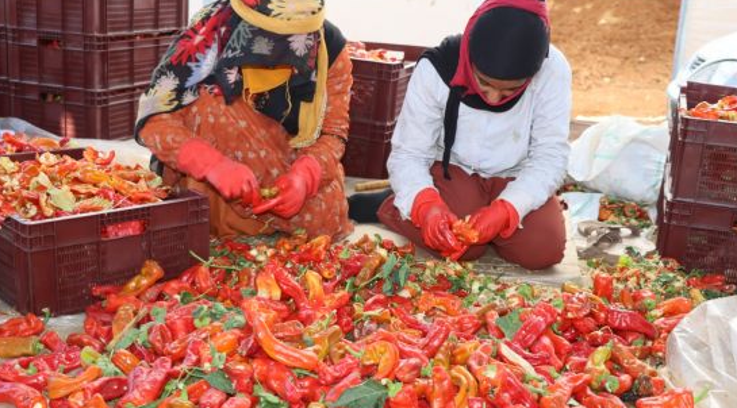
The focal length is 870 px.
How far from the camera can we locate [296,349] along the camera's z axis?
267cm

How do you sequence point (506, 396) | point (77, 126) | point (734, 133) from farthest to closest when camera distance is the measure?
point (77, 126) → point (734, 133) → point (506, 396)

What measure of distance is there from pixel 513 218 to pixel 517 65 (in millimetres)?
752

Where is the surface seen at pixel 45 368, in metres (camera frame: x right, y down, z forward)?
(-1.04, 0.53, 2.78)

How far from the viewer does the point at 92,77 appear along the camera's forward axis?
608 centimetres

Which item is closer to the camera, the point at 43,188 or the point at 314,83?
the point at 43,188

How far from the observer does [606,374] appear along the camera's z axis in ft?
9.20

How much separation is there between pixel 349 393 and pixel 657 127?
3798 mm

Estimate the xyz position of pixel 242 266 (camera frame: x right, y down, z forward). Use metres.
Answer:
(-0.55, 0.28, 3.80)

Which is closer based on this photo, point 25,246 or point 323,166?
point 25,246

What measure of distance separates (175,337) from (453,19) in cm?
559

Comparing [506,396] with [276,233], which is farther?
[276,233]

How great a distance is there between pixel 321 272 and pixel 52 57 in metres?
3.49

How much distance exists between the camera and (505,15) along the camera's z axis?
11.8 ft

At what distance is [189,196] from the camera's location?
3.69m

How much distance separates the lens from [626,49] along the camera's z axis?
54.7 ft

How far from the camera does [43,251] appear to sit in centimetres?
324

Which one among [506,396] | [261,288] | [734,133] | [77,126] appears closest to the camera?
[506,396]

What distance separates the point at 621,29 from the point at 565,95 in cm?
1424

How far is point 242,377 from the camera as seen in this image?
258 cm

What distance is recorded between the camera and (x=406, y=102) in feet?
13.8

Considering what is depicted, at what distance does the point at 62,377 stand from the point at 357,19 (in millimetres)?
6036

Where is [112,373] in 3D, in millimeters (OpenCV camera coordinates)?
(-798, 530, 2699)
